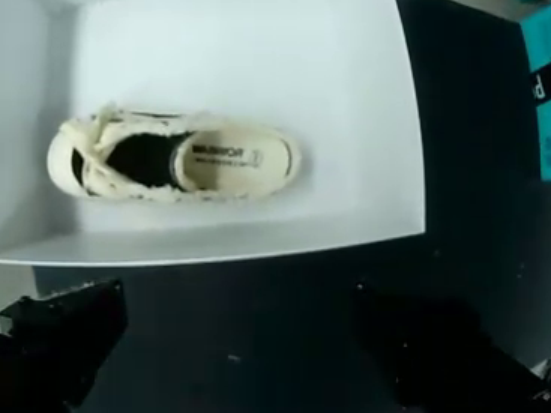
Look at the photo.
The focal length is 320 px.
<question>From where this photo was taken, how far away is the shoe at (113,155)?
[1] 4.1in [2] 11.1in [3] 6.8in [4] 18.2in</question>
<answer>[2] 11.1in</answer>
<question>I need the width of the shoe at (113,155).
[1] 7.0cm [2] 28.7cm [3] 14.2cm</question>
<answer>[1] 7.0cm</answer>
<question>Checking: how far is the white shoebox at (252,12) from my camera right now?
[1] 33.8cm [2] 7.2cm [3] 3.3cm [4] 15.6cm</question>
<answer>[1] 33.8cm</answer>
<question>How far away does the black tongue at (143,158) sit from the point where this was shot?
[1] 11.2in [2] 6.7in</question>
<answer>[1] 11.2in</answer>
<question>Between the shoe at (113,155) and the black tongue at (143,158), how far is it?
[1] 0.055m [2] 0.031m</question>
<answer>[2] 0.031m</answer>
